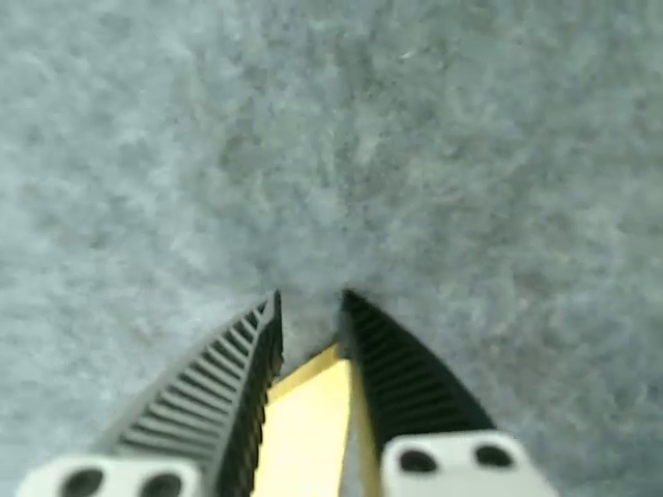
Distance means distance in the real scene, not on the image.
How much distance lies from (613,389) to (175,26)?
148 mm

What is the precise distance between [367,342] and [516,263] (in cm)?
4.5

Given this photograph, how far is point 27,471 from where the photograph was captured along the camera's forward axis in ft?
0.487

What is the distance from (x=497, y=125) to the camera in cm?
10.8

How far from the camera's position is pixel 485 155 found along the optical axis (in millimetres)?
110

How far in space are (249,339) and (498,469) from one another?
0.059m

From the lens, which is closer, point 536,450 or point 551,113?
point 551,113

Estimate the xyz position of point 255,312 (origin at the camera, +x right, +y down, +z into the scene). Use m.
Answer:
(-0.018, 0.015, 0.114)

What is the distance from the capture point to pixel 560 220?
0.116 metres

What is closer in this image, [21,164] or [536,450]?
[21,164]

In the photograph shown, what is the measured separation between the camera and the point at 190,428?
0.082 meters

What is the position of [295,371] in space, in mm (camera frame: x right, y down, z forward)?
(-10, 34, 132)

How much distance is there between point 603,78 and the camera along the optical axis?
10.4 cm

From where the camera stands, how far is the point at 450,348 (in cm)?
13.0

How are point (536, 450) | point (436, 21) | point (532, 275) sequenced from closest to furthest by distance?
1. point (436, 21)
2. point (532, 275)
3. point (536, 450)

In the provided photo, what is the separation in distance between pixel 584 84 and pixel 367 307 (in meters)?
0.071

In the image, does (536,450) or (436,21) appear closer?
(436,21)

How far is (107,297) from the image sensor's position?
0.125 metres

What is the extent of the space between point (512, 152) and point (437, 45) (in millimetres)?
30

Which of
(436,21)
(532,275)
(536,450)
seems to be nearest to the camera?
(436,21)

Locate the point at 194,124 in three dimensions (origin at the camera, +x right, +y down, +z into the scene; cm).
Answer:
(-3.1, -2.9, 10.8)

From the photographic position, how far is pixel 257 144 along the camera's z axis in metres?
0.109

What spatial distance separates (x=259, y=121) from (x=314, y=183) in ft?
0.063
